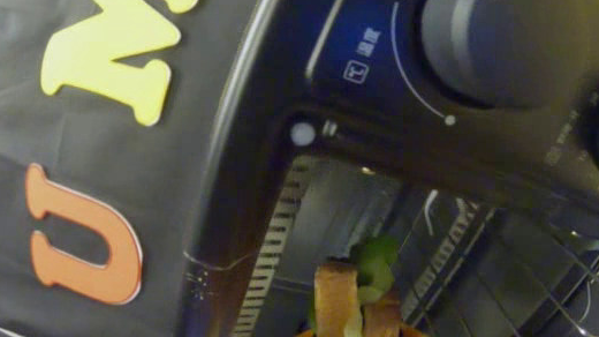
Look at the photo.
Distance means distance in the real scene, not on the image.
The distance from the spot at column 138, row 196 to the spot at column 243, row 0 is 415mm.
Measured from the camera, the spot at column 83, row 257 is 700mm away.
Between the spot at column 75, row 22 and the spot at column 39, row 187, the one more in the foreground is the spot at column 75, row 22.
